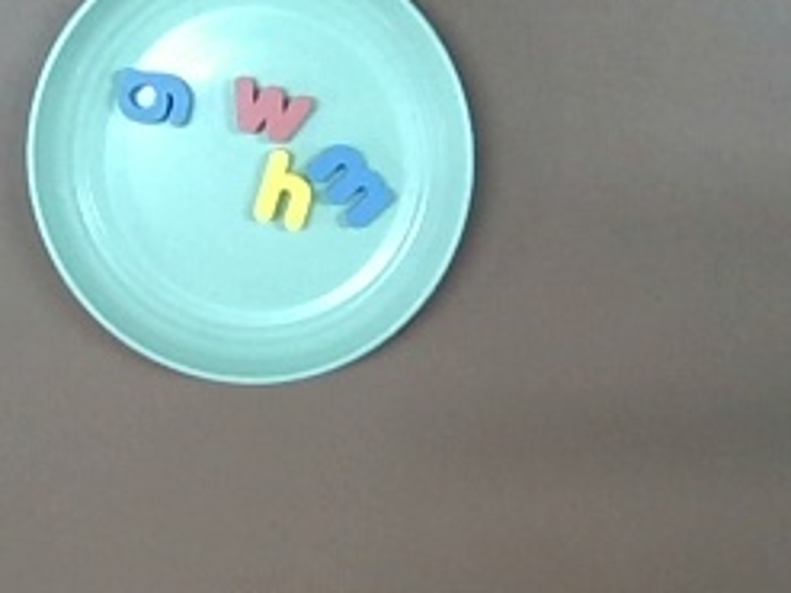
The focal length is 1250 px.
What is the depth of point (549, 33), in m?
0.567
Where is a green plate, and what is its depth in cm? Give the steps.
Pixel: (145, 177)
Edges: (30, 158), (472, 158)
Size in the image = 472 − 30 = 442 px
True size ≈ 19.8 cm
Depth = focal length × true size ÷ size in the image = 1250 × 19.8 ÷ 442 = 56.0 cm
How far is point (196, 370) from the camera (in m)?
0.580
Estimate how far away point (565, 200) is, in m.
0.585
